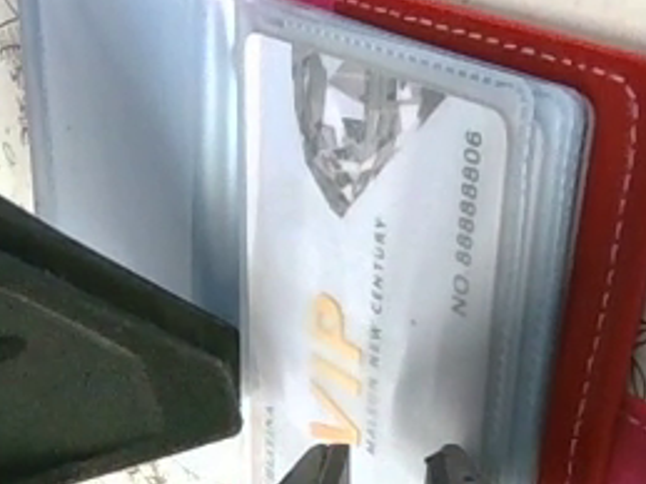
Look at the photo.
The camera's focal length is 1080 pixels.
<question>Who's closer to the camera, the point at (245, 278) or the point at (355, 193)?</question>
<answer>The point at (355, 193).</answer>
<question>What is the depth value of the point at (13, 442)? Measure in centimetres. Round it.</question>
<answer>17 cm.</answer>
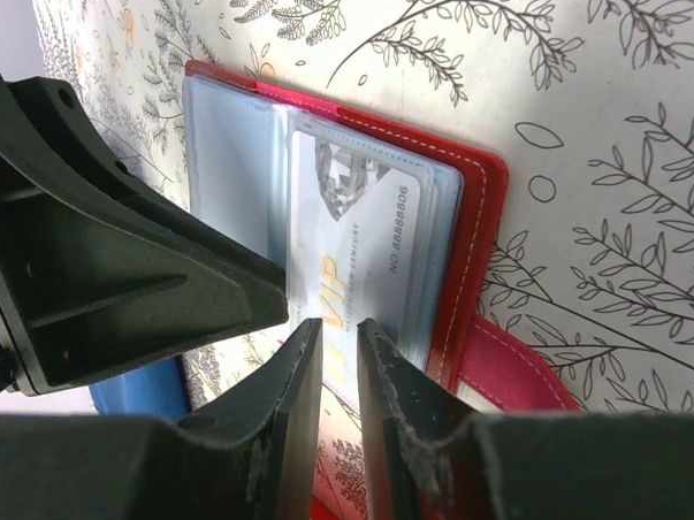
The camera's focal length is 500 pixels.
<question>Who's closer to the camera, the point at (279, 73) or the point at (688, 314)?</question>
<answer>The point at (688, 314).</answer>
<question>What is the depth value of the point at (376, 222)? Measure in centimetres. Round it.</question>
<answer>14 cm.</answer>
